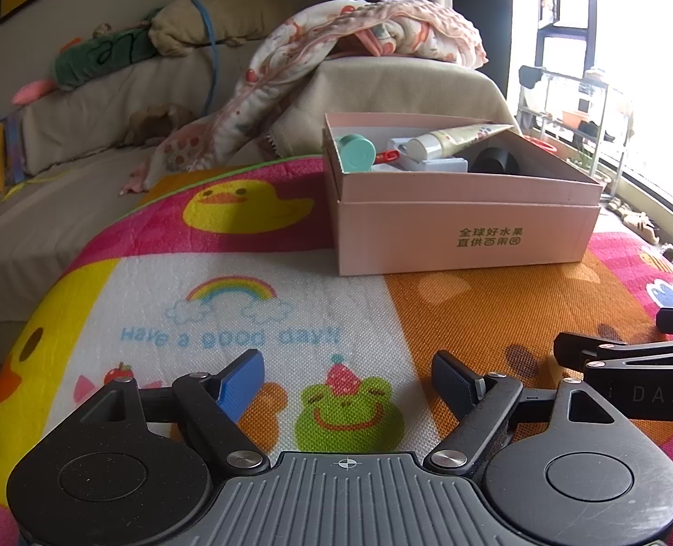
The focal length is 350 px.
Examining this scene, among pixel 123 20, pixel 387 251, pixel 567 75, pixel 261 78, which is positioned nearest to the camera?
pixel 387 251

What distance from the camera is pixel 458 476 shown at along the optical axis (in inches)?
2.12

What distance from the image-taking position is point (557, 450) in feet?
0.179

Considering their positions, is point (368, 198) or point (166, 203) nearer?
point (368, 198)

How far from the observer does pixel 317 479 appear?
0.055m

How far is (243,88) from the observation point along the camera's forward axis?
1.448 ft

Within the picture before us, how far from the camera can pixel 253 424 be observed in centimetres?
13.6

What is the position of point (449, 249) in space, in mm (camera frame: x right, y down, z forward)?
(72, -15, 213)

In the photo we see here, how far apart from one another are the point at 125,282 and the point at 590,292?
33.0 cm

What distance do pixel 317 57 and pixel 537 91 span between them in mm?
2477

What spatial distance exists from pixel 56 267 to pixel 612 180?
2.685m

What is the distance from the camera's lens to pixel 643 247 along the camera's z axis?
0.253m

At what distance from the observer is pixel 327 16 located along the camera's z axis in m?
0.448

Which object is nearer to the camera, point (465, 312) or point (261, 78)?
point (465, 312)

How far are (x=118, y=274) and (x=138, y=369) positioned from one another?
0.097 m

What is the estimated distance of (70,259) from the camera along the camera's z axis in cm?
47.3

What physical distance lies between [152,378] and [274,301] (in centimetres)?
8.4

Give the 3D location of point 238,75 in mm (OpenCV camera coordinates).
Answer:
(-292, -582, 874)

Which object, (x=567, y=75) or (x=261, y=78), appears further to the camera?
(x=567, y=75)

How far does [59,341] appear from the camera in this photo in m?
0.164

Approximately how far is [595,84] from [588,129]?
30.0 cm

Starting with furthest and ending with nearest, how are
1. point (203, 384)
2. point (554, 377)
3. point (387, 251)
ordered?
point (387, 251) > point (554, 377) > point (203, 384)

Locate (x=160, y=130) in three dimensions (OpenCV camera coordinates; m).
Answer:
(-0.456, -0.368, 0.762)
